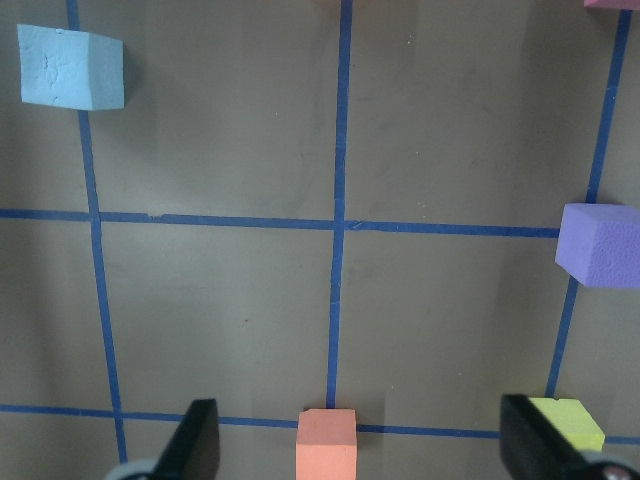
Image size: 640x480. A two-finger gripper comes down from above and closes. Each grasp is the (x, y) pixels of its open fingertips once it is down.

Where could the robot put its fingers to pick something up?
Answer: [[69, 21], [93, 118]]

